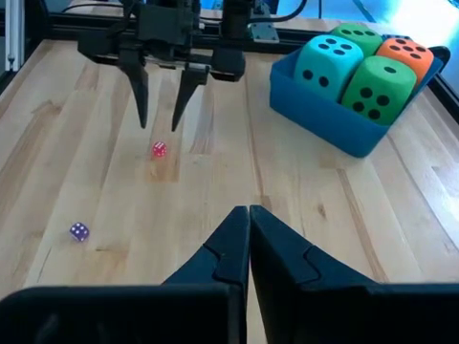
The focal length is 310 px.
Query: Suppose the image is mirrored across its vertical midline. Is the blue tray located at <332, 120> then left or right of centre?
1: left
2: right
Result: 1
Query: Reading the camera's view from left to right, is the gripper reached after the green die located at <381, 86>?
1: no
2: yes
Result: 1
